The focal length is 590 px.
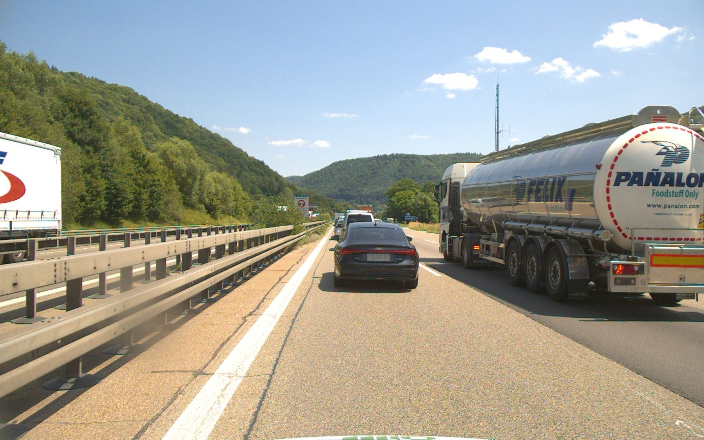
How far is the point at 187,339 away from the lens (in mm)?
7384

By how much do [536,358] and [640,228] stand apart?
3987 mm

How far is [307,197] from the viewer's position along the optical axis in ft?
187

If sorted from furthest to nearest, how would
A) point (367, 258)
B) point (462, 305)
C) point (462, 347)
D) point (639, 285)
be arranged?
point (367, 258) > point (462, 305) > point (639, 285) > point (462, 347)

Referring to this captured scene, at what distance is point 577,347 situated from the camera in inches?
284

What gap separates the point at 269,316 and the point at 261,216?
62.6 ft

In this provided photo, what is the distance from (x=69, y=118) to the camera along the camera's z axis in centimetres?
5613

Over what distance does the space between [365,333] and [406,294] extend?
166 inches

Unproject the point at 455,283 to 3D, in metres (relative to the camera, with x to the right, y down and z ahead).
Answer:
(2.35, 1.54, 14.27)

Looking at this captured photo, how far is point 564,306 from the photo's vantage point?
1066 cm

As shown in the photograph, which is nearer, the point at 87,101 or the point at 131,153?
the point at 87,101

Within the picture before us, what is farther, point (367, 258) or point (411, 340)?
point (367, 258)

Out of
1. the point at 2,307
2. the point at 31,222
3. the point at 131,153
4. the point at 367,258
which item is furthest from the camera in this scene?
the point at 131,153

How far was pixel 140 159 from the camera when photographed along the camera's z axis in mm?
74729

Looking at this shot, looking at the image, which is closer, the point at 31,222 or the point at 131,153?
the point at 31,222

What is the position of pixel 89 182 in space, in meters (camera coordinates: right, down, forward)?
(-25.00, -3.02, 55.19)

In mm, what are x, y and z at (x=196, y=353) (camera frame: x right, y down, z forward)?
(-1793, 1453, 6590)

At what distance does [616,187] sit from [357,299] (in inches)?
193

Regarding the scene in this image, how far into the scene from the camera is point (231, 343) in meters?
7.23

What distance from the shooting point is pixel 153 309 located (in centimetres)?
637

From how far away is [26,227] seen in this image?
2004cm

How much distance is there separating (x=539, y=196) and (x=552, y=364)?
7.21 metres

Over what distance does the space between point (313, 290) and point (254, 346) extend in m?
5.30
